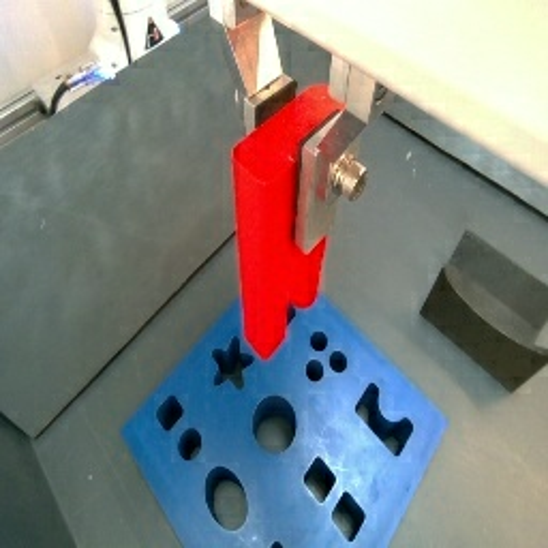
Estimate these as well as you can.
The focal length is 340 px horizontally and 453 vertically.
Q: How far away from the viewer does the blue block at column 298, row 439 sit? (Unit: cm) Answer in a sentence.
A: Its depth is about 31.9 cm.
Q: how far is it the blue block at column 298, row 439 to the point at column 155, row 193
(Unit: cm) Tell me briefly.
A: Somewhere around 28.3 cm.
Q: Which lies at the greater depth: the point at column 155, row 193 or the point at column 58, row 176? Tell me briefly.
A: The point at column 155, row 193, by depth.
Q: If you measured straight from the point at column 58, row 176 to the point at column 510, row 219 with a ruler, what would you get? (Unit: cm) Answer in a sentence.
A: It's about 60.4 cm.
